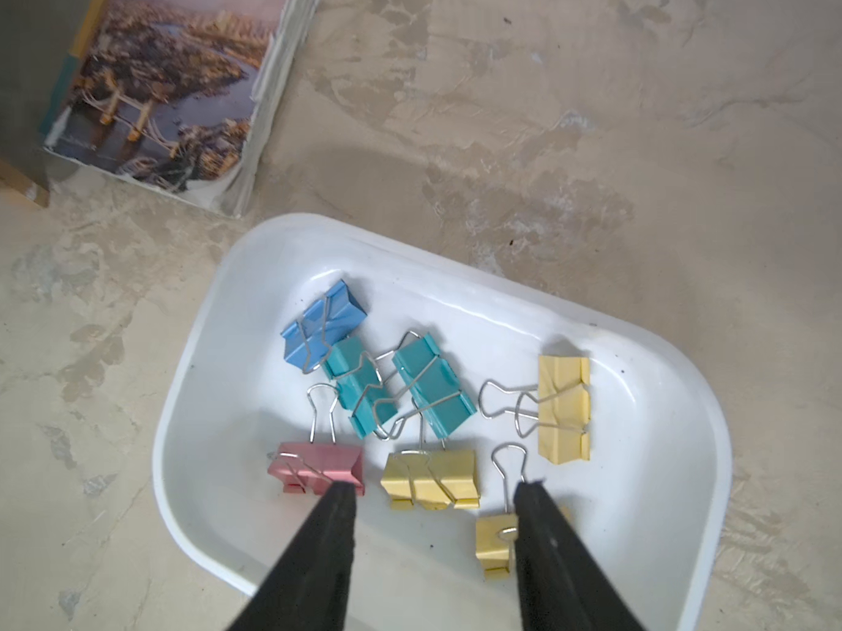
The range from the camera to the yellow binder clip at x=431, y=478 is 224 millimeters.
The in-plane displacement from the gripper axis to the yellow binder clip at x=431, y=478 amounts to 4 millimeters to the left and 104 millimeters down.
